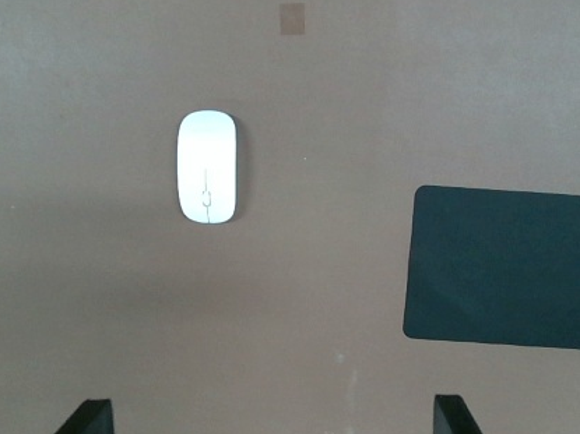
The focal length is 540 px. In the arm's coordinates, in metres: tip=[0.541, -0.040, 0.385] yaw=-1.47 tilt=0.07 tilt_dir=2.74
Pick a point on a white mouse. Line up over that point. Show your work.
White mouse: pixel (208, 134)
Where the gripper would land: (313, 205)
Offset right in the image ~ -0.102 m
Offset up in the image ~ 0.075 m
Image right, in the arm's axes = (cos(yaw), sin(yaw)) = (cos(-1.47), sin(-1.47)) = (0.101, -0.995)
Image up, in the arm's axes = (-sin(yaw), cos(yaw)) = (0.995, 0.101)
Move = offset right * image right + offset up * image up = -0.102 * (0.101, -0.995) + 0.075 * (0.995, 0.101) = (0.064, 0.109) m
Target = tip + move = (0.541, -0.040) + (0.064, 0.109) = (0.605, 0.069) m
Length of the move = sqrt(0.064**2 + 0.109**2) = 0.126 m
Lined up to begin with (within 0.02 m)? 0.126 >= 0.02, so no
